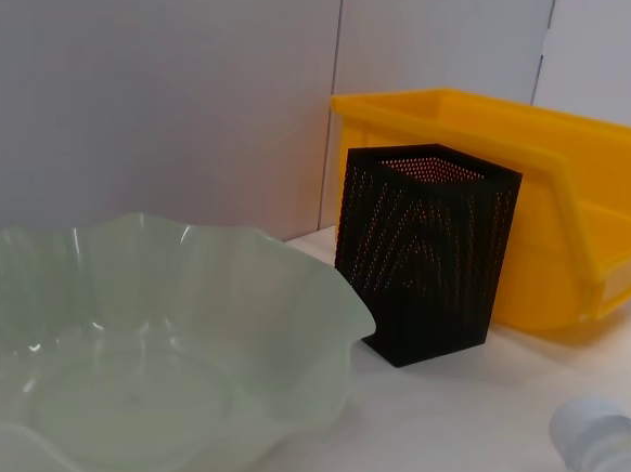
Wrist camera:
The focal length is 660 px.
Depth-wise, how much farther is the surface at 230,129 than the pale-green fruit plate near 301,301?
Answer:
about 10.0 cm
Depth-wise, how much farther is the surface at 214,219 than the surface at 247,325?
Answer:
about 9.6 cm
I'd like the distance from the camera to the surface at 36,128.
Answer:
about 34.9 cm
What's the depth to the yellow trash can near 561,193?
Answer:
about 37.3 cm
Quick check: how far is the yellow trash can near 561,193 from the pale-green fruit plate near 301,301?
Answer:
about 15.8 cm
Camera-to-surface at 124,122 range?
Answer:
about 38.7 cm
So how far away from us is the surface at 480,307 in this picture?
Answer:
about 39.4 cm
